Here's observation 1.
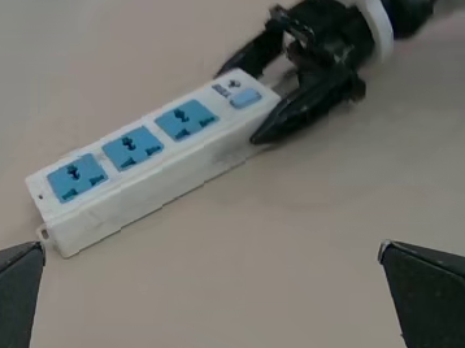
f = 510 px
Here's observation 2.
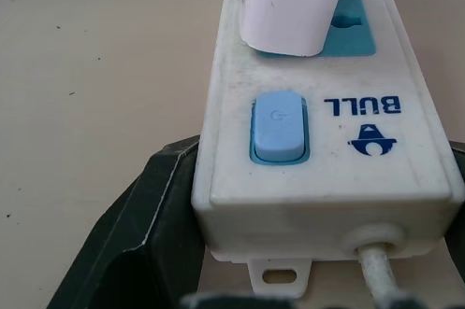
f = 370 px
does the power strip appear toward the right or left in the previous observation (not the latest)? left
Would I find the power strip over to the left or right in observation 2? right
